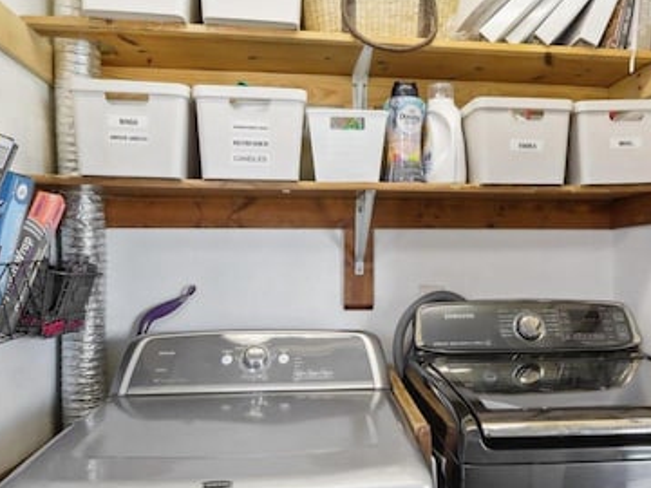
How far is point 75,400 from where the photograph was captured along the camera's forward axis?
61.1 inches

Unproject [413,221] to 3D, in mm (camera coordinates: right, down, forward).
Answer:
(301, -75, 1831)

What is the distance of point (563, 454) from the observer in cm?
95

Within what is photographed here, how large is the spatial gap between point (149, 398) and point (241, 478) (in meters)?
0.64

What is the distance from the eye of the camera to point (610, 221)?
6.08 feet

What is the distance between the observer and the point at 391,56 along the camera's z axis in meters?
1.59

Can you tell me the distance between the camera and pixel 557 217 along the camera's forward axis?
6.09 ft

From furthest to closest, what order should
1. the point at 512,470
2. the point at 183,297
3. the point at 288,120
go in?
the point at 183,297 → the point at 288,120 → the point at 512,470

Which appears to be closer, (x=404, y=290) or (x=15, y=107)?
(x=15, y=107)

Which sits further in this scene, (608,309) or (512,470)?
(608,309)

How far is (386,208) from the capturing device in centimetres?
183

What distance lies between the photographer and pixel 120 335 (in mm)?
1780

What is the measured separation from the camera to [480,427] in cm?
97

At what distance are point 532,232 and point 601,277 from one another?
0.99ft

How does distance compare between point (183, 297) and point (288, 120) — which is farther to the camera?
point (183, 297)

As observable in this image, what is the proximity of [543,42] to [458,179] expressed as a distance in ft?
1.54

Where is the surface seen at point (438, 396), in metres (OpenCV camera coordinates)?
(0.25, 0.33, 1.17)

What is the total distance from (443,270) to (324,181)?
62 centimetres

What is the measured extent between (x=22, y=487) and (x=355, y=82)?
132cm

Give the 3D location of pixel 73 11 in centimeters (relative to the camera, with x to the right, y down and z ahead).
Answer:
(-63, -59, 150)

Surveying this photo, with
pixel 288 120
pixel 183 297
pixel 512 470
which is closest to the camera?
pixel 512 470

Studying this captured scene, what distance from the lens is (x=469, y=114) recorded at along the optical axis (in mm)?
1496

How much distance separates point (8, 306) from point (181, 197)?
2.37 feet
